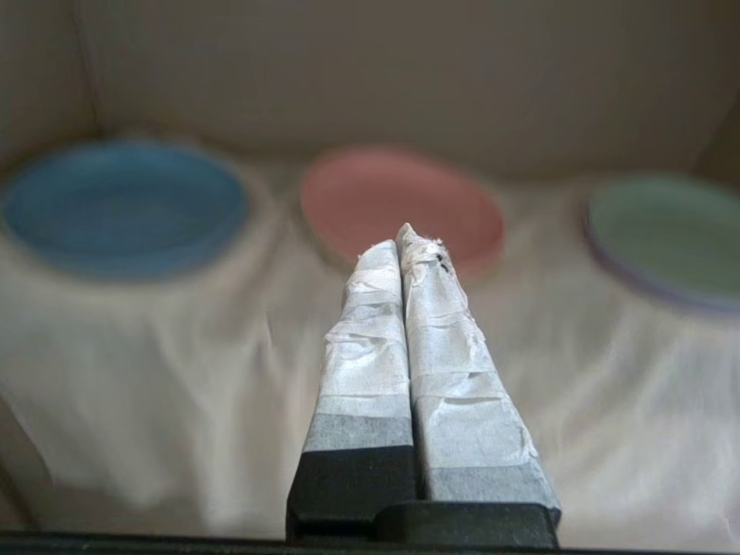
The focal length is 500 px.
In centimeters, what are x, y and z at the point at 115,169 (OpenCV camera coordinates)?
(-25.2, -10.6, 48.5)

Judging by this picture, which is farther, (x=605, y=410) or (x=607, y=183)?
(x=607, y=183)

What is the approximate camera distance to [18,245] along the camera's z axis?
36.7 centimetres

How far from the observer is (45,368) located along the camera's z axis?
1.240ft

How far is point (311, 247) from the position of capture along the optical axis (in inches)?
16.76

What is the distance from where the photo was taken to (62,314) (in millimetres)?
365

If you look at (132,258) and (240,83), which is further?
(240,83)

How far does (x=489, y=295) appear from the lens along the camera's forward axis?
0.418m

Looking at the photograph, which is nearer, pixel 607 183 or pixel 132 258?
pixel 132 258

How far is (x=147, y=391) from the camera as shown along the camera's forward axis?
393mm

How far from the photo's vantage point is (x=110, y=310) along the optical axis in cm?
36.8

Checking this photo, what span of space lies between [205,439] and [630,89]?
0.603m

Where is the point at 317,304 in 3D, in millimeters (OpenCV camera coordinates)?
(-42, 21, 394)

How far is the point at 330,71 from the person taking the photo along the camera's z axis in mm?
579

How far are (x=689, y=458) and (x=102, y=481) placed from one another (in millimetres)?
567

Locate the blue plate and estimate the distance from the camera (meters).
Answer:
(125,204), 0.452 meters

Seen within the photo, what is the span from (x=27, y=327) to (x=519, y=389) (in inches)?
15.30

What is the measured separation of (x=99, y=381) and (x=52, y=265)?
96 millimetres
